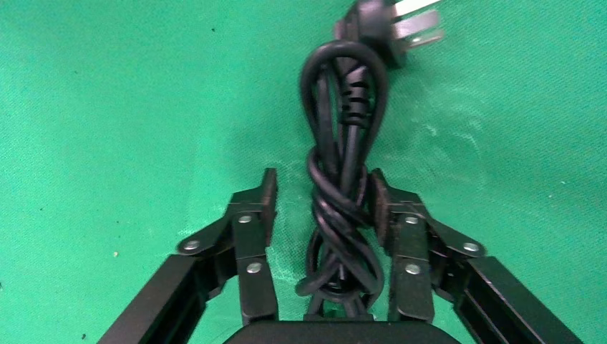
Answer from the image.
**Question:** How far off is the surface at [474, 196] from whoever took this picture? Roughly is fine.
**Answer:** Roughly 14 cm.

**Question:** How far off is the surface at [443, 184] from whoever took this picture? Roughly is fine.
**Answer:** Roughly 14 cm.

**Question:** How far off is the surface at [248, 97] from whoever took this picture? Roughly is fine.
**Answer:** Roughly 16 cm.

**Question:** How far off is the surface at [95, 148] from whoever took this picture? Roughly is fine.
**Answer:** Roughly 18 cm.

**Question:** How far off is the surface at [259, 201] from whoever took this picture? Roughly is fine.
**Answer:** Roughly 13 cm.

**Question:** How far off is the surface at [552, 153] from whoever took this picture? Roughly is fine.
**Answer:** Roughly 13 cm.

